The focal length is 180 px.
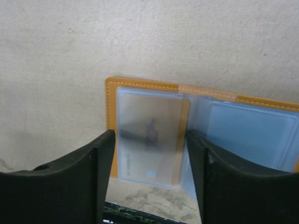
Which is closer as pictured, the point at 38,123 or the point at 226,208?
the point at 226,208

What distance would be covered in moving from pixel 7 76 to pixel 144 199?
18.7cm

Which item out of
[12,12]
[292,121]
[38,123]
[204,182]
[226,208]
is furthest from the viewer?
[38,123]

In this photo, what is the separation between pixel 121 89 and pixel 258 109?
4.09 inches

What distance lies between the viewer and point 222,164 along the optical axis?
7.9 cm

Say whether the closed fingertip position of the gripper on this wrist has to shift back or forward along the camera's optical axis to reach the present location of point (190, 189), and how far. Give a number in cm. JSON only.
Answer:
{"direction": "forward", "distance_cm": 2.6}

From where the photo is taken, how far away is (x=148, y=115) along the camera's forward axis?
6.09 inches

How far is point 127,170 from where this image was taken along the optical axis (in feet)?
0.61

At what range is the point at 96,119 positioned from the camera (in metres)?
0.17

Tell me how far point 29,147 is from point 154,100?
0.17 meters

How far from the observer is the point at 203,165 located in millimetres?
108

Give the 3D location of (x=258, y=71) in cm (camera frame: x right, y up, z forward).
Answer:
(7.1, 2.9, 12.2)

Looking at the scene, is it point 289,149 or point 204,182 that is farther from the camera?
point 289,149

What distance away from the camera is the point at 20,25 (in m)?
0.15

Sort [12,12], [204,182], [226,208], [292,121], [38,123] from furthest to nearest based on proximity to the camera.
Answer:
[38,123] > [12,12] > [292,121] > [204,182] > [226,208]

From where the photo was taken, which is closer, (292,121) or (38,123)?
(292,121)

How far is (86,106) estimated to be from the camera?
6.60 inches

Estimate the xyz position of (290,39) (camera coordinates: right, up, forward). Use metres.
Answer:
(0.084, 0.046, 0.111)

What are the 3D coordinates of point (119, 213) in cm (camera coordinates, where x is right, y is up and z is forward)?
(-4.0, -12.1, 22.1)

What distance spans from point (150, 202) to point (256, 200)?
161mm

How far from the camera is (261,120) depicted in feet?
0.42

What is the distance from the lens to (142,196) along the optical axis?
0.20 metres

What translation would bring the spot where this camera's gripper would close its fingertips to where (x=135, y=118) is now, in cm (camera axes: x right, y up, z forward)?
(-1.4, 1.3, 0.9)

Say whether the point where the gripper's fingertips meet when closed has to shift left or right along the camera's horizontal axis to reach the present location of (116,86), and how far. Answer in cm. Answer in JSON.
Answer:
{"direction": "left", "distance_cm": 2.9}

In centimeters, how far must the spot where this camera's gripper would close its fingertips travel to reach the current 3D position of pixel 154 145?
1.9

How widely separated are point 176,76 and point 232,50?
0.04m

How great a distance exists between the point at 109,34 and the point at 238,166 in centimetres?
12.3
